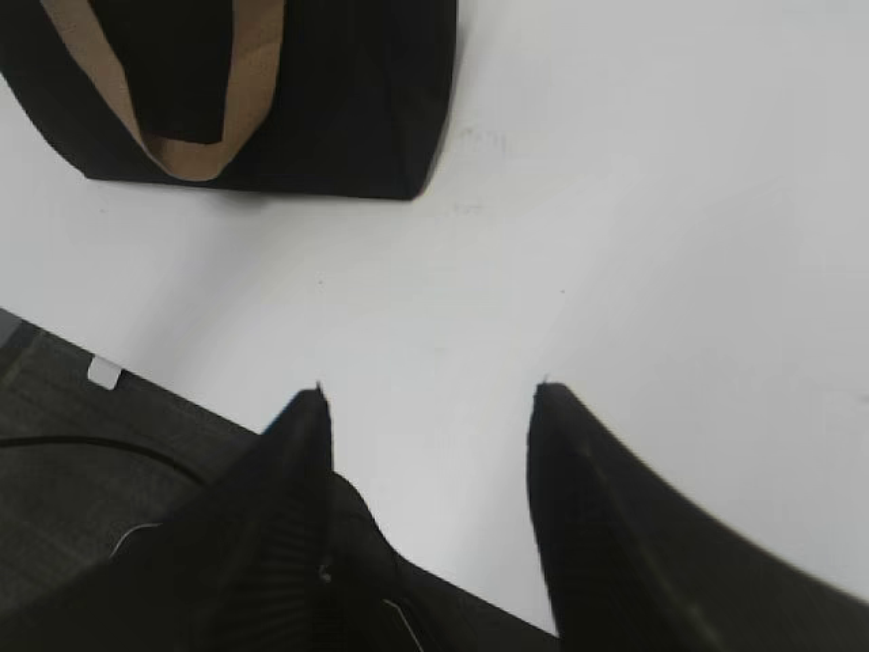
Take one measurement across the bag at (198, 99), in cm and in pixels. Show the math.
Actual size ≈ 27.2 cm
Opposite edges: (18, 99), (448, 99)
Size in the image = 448 - 18 = 430 px
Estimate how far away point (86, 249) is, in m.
0.45
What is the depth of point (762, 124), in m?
0.42
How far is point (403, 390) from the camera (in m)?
0.39
